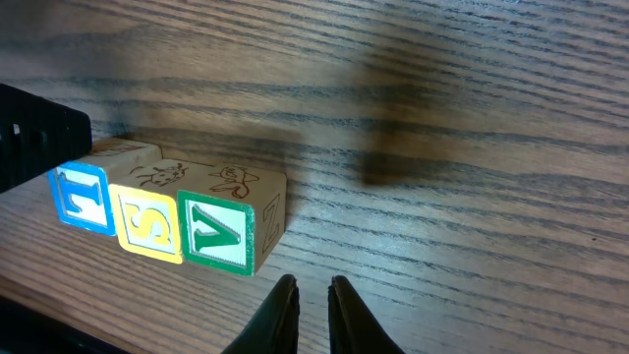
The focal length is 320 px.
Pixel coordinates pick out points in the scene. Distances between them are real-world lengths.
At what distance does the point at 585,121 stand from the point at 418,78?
5.1 cm

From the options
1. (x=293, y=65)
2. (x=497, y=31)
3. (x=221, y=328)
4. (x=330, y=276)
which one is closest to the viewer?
(x=497, y=31)

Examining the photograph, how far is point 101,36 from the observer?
5.17 inches

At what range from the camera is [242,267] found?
11.3 centimetres

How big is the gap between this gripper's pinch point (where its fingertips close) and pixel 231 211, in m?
0.04

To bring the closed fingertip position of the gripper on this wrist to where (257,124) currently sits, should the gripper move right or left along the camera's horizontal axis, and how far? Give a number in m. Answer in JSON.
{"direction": "left", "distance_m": 0.021}

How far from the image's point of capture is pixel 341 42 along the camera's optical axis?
10.7cm

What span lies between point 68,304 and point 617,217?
11.50 inches

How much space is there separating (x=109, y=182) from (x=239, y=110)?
0.06m

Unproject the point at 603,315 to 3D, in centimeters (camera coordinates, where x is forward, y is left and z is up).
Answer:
(11.5, -10.6, -5.1)

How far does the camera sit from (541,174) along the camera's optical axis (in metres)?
0.10

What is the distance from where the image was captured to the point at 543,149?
0.10 meters

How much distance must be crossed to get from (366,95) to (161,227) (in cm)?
8.7

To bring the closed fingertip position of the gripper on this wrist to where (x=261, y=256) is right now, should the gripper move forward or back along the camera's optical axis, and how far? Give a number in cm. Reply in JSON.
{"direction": "forward", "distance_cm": 2.3}

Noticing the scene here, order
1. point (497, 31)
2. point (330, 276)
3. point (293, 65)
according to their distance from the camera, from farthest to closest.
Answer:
1. point (330, 276)
2. point (293, 65)
3. point (497, 31)

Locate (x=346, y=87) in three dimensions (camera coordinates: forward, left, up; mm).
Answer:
(112, -12, 31)

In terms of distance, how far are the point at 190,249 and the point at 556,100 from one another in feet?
0.43

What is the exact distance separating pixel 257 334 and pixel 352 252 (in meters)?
0.08

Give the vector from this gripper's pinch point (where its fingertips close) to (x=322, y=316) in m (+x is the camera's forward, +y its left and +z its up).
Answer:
(0.058, -0.006, -0.032)

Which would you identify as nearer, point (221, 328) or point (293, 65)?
point (293, 65)

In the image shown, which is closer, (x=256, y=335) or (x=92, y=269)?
(x=256, y=335)

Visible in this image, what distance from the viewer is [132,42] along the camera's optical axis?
128 mm

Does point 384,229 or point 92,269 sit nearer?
point 384,229

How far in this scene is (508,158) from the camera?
0.10 m

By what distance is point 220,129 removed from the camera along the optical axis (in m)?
0.13

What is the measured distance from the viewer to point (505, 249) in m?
0.12

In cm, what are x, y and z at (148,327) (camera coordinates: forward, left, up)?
(19.5, 10.0, -9.4)
